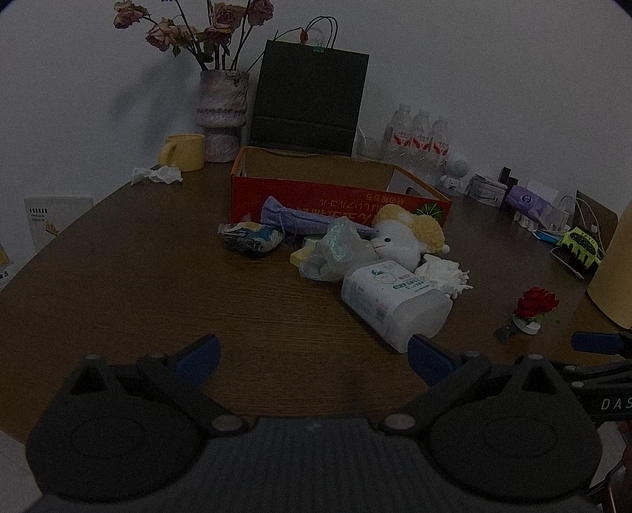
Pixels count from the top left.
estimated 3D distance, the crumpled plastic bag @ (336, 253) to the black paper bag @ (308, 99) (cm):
52.7
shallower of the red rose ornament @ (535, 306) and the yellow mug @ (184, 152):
red rose ornament
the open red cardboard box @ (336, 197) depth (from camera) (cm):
38.8
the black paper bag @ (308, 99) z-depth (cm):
62.8
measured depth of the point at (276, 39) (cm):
59.3
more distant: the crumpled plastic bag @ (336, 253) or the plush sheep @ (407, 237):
plush sheep
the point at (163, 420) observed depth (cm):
5.4
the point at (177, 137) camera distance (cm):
60.9
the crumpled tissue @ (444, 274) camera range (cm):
31.2
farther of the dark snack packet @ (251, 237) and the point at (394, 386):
dark snack packet @ (251, 237)
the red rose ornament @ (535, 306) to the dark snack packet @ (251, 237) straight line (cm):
33.1
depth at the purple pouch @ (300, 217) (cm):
33.0
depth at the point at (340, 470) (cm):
4.5
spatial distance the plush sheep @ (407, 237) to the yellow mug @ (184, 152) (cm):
51.1
